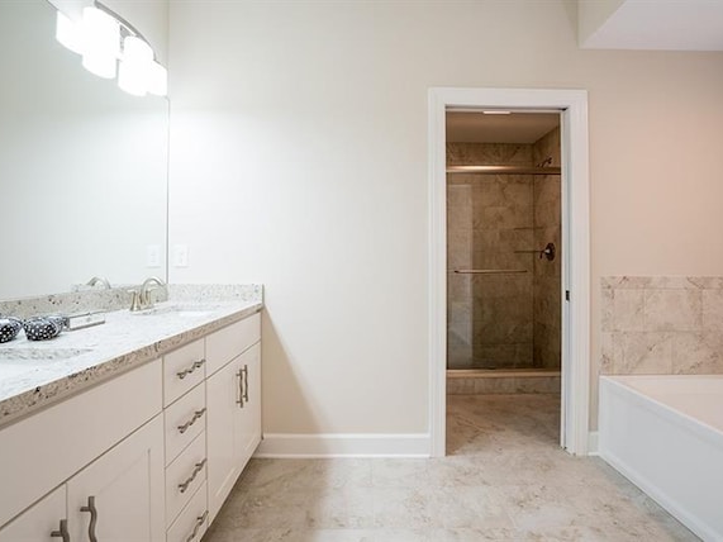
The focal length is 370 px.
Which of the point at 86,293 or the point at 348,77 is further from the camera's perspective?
the point at 348,77

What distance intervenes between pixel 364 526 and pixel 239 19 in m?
2.59

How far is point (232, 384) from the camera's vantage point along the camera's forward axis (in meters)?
1.65

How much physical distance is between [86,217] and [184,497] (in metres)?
1.20

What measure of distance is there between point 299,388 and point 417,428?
0.70 meters

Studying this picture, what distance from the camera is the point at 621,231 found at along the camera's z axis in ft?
6.71

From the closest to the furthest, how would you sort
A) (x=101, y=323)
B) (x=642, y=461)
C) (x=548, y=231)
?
(x=101, y=323) → (x=642, y=461) → (x=548, y=231)

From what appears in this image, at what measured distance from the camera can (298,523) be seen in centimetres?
155

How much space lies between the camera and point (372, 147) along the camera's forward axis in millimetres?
2061

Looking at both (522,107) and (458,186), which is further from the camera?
(458,186)

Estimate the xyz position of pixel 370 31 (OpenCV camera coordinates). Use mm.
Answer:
(53, -1338, 2060)

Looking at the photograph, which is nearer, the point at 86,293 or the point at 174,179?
the point at 86,293

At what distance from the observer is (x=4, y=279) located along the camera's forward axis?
127cm

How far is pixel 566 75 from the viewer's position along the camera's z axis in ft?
6.74

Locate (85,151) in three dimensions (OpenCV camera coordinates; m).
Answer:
(-1.18, -0.51, 1.62)

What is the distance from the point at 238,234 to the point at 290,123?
68 centimetres

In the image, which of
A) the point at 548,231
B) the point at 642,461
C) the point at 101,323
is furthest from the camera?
the point at 548,231

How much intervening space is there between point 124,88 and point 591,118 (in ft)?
8.00

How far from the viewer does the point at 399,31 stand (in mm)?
2056

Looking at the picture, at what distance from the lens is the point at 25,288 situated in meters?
1.35

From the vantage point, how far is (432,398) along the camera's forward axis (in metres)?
2.05

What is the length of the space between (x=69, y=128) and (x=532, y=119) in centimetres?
319

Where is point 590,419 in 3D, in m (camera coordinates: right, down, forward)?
(1.31, 0.85, 2.06)
